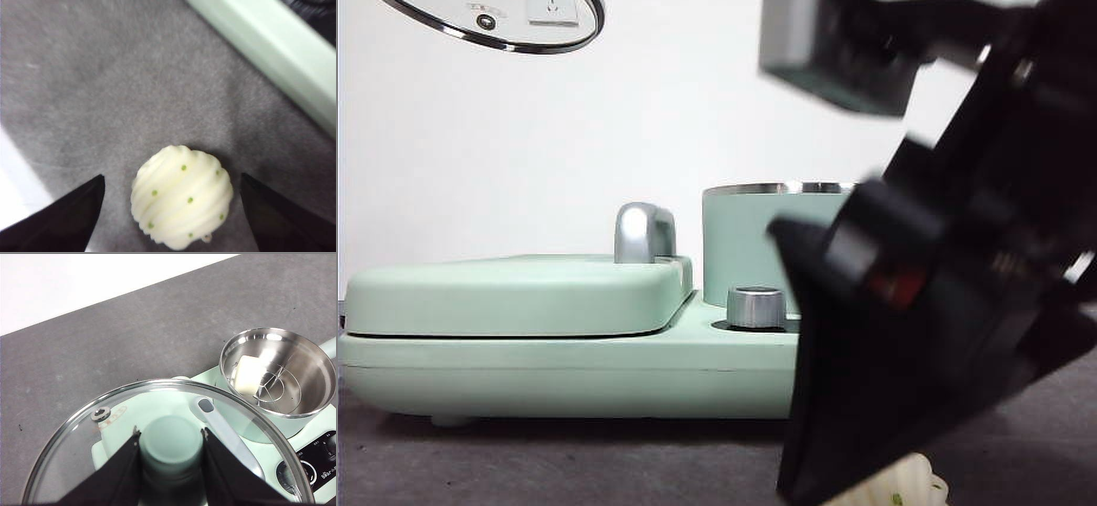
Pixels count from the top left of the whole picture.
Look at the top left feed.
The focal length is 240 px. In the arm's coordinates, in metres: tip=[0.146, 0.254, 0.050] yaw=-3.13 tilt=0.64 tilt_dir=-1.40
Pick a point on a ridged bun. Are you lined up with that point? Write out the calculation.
Ridged bun: at (181, 196)
Going straight down, the gripper lands at: (173, 182)
Offset right in the picture ~ 0.004 m
Offset up in the picture ~ -0.007 m
Picture right, in the arm's axes = (cos(yaw), sin(yaw)) = (cos(-3.13), sin(-3.13)) = (-1.000, -0.012)
Picture up, in the arm's axes = (-sin(yaw), cos(yaw)) = (0.012, -1.000)
Move = offset right * picture right + offset up * picture up = 0.004 * (-1.000, -0.012) + (-0.007) * (0.012, -1.000) = (-0.004, 0.007) m
New position = tip + move = (0.146, 0.254) + (-0.004, 0.007) = (0.142, 0.261) m
Distance to move = sqrt((-0.004)**2 + 0.007**2) = 0.008 m
Lined up (within 0.02 m)? 0.008 < 0.02, so yes
